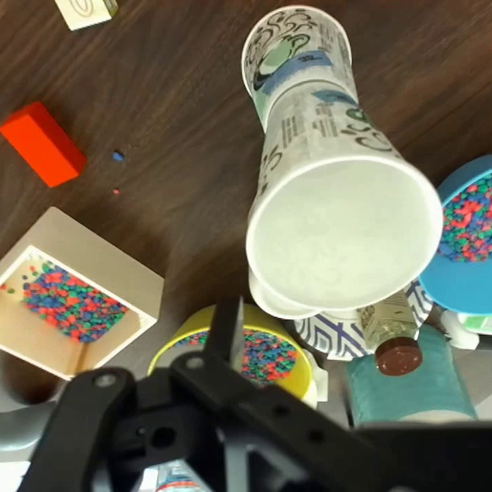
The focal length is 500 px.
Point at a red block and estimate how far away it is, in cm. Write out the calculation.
Position in the image: (31, 130)
Edges: (26, 161), (63, 130)
Span in the image = sqrt((63 - 26)**2 + (161 - 130)**2) = 48 px
Physical span ~ 3.9 cm
Depth = focal length * physical span / span in the image = 500 * 3.9 / 48 = 40.6 cm
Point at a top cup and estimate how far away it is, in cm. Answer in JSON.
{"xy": [296, 48], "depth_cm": 33.7}
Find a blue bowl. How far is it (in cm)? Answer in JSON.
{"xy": [475, 288], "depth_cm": 54.6}
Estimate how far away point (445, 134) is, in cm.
45.9
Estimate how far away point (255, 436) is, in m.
0.09
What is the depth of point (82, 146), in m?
0.43
